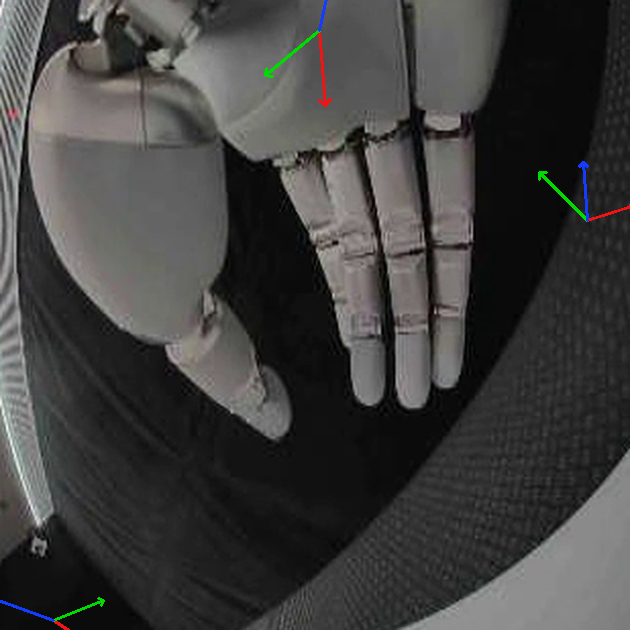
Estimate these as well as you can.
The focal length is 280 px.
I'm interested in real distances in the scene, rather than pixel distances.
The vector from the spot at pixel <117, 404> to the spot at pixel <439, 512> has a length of 107 centimeters.
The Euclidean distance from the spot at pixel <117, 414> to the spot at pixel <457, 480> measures 112 centimeters.
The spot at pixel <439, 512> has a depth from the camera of 20 centimeters.
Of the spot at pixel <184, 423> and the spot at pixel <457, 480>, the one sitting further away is the spot at pixel <184, 423>.
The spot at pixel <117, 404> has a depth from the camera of 84 centimeters.
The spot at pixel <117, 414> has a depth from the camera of 86 centimeters.
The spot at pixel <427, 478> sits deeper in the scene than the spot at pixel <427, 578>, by 8 centimeters.
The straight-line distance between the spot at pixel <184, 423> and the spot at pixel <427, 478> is 75 centimeters.
